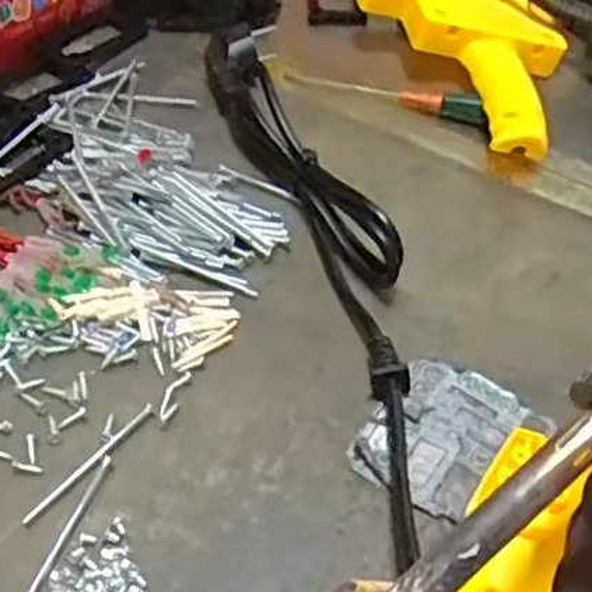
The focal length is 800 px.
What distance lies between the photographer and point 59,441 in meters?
0.334

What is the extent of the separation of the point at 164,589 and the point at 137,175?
0.227m

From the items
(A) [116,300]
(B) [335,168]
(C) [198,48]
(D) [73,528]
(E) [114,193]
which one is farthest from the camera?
(C) [198,48]

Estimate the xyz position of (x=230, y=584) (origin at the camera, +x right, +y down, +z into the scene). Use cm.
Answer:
(-2.6, 11.1, 30.2)

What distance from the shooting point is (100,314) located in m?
0.375

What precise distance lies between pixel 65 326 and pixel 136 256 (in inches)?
2.12

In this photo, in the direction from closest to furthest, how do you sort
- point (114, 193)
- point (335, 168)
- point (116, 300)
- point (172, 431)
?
point (172, 431), point (116, 300), point (114, 193), point (335, 168)

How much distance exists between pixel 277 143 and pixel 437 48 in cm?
14.0

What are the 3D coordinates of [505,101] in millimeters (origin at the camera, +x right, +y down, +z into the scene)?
(118, -110, 473)

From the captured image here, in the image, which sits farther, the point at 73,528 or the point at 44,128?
the point at 44,128

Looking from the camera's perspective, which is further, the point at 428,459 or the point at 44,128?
the point at 44,128

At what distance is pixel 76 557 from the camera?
11.76 inches

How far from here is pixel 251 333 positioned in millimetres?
379

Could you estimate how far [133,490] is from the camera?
0.321 metres

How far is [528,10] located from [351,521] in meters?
0.361

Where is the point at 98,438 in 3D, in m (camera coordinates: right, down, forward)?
(-0.084, 0.061, 0.333)

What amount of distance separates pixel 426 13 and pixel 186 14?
17.1 centimetres

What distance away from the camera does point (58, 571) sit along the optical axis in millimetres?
294

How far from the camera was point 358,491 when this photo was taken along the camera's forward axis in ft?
1.082

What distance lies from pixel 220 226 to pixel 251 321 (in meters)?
0.062

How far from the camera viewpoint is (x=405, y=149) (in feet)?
1.579

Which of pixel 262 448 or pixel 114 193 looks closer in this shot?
pixel 262 448

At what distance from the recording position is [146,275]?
1.288ft
